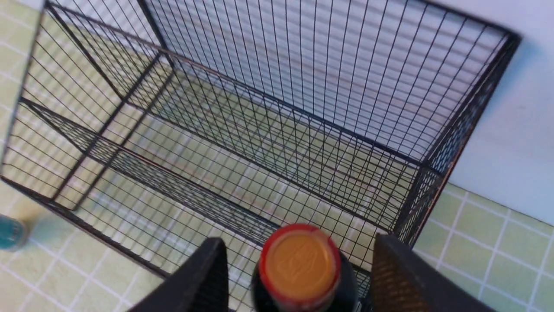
Input: Which has more distance from the camera: the spot at pixel (52, 259) or the spot at pixel (6, 38)?
Output: The spot at pixel (6, 38)
Input: Estimate the distance from the camera to the spot at pixel (413, 29). (Unit: m) No need to be exact.
Output: 0.29 m
Input: Work out how far the spot at pixel (320, 137) is from the spot at pixel (481, 262). (Unit: m) No need to be exact.
Output: 0.23 m
Input: Looking at this photo, what's the depth of the spot at pixel (399, 27), in m? No need to be exact.
Output: 0.29 m
Input: I'd like the distance from the camera to the spot at pixel (320, 137). (Unit: m) No need to be exact.
Output: 0.51 m
Input: How far from the camera would you say the spot at pixel (481, 262) is, in m? No need to be exact.
Output: 0.43 m
